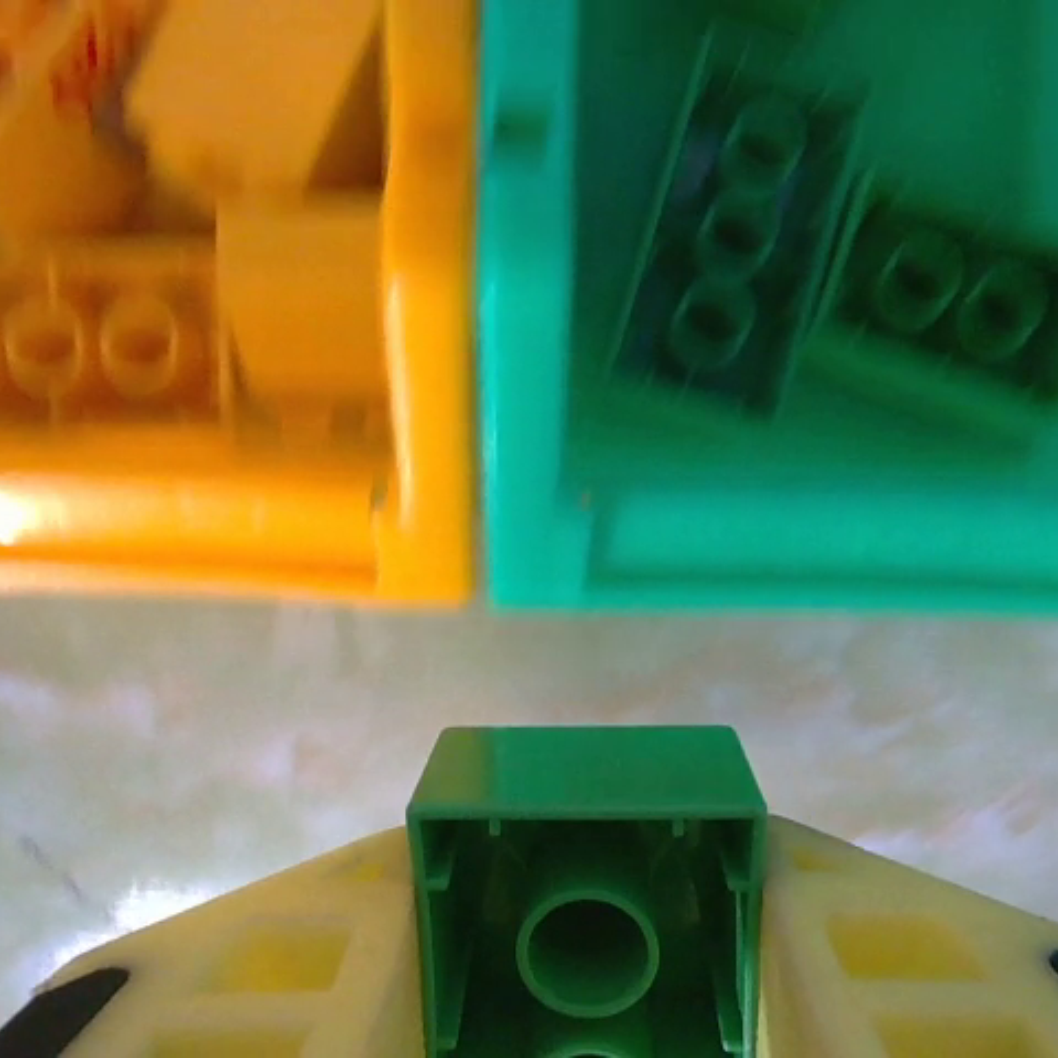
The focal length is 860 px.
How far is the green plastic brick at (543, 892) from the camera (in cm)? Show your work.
Real span ≈ 3.0 cm
Endpoints: (417, 892), (761, 892)
Span in pixels = 761 − 417 = 344 px
Distance from the camera = focal length × real span / span in pixels = 860 × 3.0 / 344 = 7.5 cm
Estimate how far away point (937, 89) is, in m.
0.156
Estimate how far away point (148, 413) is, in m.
0.147
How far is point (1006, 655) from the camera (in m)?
0.177
